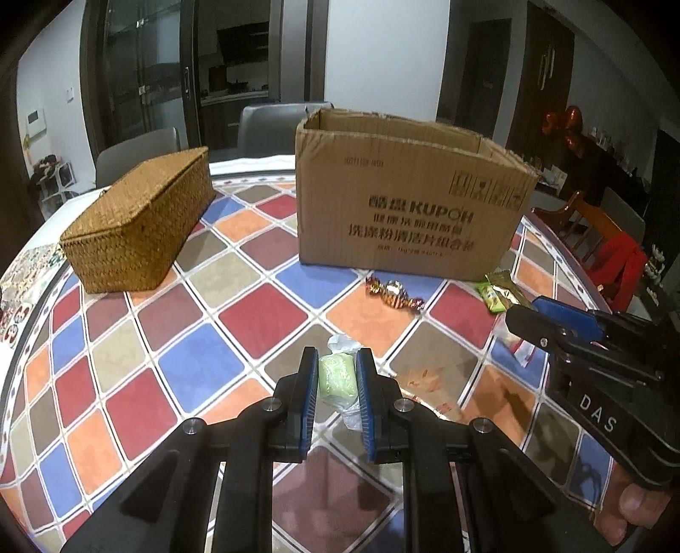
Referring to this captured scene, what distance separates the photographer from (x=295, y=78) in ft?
3.504

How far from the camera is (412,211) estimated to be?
228 mm

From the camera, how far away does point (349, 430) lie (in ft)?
0.564

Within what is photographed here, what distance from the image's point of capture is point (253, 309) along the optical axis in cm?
24.6

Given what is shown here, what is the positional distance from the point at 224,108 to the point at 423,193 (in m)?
3.468

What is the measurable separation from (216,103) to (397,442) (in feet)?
11.970

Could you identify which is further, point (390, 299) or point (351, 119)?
point (351, 119)

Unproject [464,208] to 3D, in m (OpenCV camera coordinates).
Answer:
(0.120, -0.076, 0.218)

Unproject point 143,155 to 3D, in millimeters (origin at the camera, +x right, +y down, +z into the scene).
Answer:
(-619, -428, 580)

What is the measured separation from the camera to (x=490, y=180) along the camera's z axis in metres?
0.191

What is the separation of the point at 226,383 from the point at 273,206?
0.291 meters

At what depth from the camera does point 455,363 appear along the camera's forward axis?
214mm

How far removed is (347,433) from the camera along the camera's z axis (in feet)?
0.560

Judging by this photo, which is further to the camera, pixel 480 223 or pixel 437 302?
pixel 437 302

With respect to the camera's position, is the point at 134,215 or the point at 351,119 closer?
the point at 134,215

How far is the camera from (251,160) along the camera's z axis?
567 millimetres

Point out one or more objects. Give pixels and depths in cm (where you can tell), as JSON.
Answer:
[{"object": "woven lidded basket", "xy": [140, 230], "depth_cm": 21.6}, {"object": "small green packet", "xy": [488, 295], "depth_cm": 26.1}, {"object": "orange biscuit packet", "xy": [429, 396], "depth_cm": 15.9}, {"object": "open cardboard box", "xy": [404, 212], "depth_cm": 22.9}, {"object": "twisted foil candy", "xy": [396, 295], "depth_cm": 24.8}, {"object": "clear wrapper", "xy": [337, 376]}]

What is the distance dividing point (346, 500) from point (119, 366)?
9.35 inches
